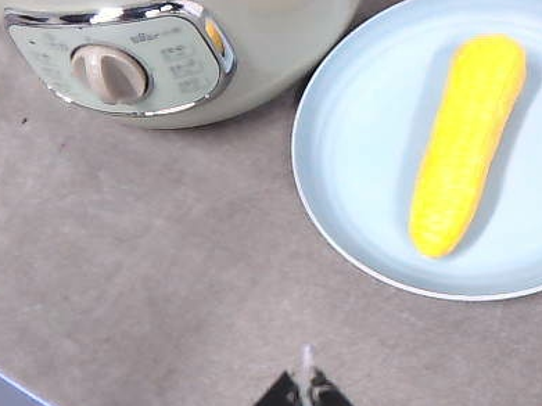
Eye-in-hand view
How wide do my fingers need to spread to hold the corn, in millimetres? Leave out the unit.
36
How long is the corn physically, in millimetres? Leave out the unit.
131
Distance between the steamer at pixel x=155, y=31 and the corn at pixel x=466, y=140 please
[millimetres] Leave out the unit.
168
